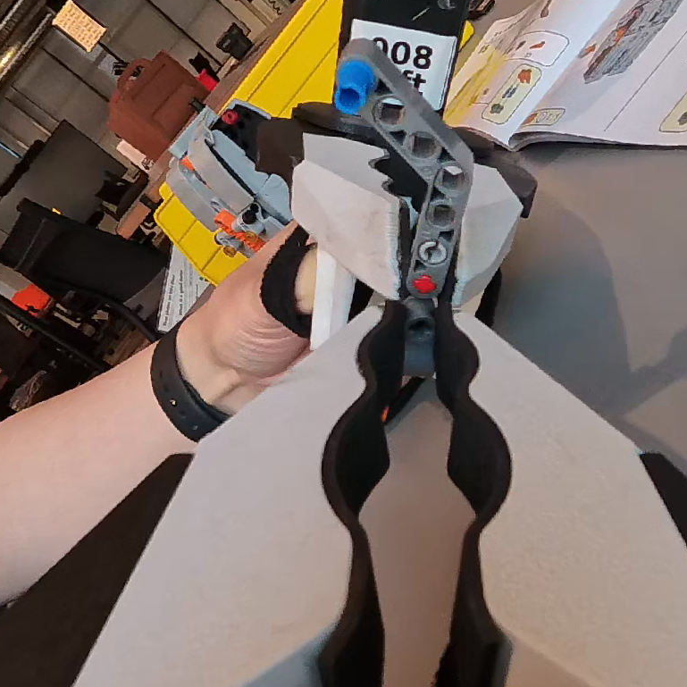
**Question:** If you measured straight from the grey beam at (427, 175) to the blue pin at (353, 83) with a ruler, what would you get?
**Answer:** ~22 mm

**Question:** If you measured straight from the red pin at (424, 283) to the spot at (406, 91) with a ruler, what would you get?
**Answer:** ~38 mm

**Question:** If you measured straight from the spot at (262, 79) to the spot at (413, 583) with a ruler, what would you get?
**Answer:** ~424 mm

